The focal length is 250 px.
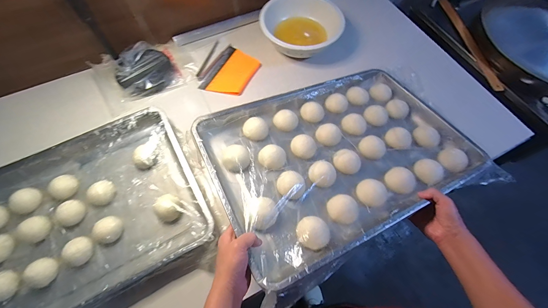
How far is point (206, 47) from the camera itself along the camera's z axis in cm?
83.1

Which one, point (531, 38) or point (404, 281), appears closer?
point (531, 38)

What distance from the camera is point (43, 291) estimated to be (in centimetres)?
52.6

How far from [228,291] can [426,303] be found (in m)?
1.337

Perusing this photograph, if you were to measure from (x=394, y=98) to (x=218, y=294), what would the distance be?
26.63 inches

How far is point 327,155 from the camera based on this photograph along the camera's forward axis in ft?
1.946

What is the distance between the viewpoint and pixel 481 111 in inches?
33.14

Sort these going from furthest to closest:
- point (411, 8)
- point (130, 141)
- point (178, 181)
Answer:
point (411, 8), point (130, 141), point (178, 181)

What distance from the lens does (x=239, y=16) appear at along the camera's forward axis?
889 mm

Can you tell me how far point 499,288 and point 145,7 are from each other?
1047mm

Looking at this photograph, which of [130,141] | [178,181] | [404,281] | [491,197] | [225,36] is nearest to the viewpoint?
[178,181]

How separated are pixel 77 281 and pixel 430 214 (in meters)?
0.751

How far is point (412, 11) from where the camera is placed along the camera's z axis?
3.673 feet

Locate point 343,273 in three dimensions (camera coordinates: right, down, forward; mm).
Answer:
(379, 656, 1365)

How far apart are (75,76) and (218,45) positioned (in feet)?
1.505

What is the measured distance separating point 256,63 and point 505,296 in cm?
78.1

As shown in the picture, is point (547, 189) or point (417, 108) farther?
point (547, 189)

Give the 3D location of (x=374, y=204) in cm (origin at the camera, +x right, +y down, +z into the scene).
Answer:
(20.5, 10.4, 51.2)

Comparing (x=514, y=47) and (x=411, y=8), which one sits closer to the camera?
(x=514, y=47)

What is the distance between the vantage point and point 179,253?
0.519 m

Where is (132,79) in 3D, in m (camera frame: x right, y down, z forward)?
(-0.427, -0.223, 0.750)

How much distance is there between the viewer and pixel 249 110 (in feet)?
2.015

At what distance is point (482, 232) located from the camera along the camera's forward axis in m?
1.926
